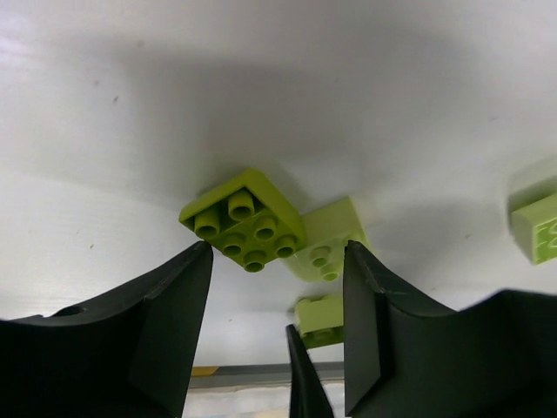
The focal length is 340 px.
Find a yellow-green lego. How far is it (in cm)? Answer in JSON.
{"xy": [242, 217], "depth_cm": 12.8}
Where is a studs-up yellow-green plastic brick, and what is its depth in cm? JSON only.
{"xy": [534, 221], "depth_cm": 16.6}
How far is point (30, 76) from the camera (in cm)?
10.1
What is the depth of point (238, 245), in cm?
13.6
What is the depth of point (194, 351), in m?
0.122
